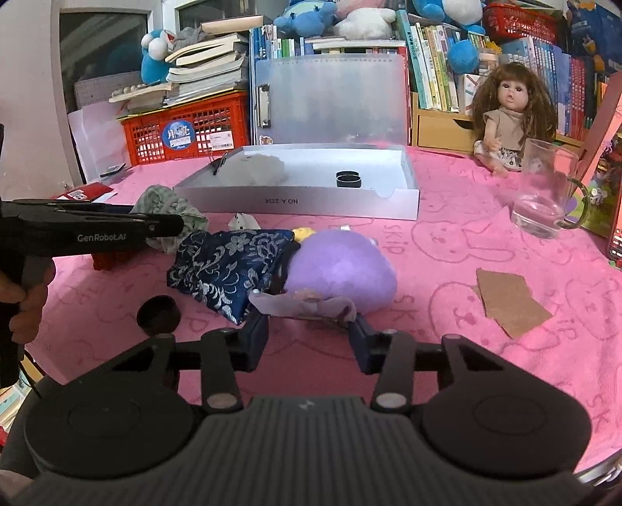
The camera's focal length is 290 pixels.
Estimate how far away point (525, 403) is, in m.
0.045
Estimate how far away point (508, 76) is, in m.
0.377
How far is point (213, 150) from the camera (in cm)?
63.8
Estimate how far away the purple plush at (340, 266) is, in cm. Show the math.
Real size ≈ 6.9 cm
Opposite edges: (294, 254), (397, 282)
Size in pixels = √((397 − 294)² + (282 − 254)²) = 107 px
Distance = focal length × real size / size in pixels = 290 × 6.9 / 107 = 18.7 cm
